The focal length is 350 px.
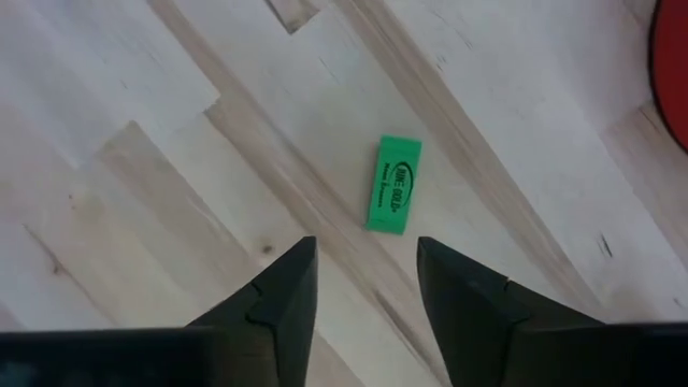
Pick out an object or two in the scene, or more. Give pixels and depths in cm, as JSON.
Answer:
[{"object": "green eraser", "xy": [392, 184], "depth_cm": 17.0}]

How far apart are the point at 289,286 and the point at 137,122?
0.15 m

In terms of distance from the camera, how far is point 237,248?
0.19 metres

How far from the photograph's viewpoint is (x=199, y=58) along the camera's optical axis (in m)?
0.17

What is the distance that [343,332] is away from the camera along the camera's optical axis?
19.3cm

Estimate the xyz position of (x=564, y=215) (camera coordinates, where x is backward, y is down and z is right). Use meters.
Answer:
(-0.177, 0.012, 0.113)

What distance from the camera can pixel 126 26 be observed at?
0.17 meters

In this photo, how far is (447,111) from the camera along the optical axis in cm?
16.9

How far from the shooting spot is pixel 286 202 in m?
0.18

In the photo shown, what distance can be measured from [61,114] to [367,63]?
15.5 centimetres

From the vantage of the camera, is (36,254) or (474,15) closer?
(474,15)

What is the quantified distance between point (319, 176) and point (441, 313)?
0.10m

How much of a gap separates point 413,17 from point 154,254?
17.9 centimetres

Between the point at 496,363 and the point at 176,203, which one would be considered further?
the point at 176,203

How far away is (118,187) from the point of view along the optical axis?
18.2 cm

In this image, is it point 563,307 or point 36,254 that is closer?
point 563,307

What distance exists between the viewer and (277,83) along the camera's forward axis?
0.553 feet

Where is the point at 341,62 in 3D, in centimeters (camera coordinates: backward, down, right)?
(-16.6, -6.1, -0.1)
